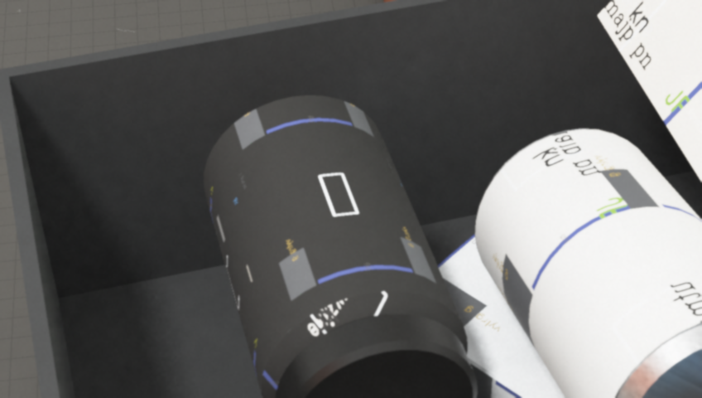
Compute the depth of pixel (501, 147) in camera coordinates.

637 millimetres.

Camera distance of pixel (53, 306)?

546 millimetres.

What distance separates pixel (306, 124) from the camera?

520 millimetres.

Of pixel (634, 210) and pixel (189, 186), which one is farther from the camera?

Pixel (189, 186).

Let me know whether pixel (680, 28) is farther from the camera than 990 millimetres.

No.

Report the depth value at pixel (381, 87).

598 millimetres.

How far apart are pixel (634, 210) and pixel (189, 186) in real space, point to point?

209 millimetres.

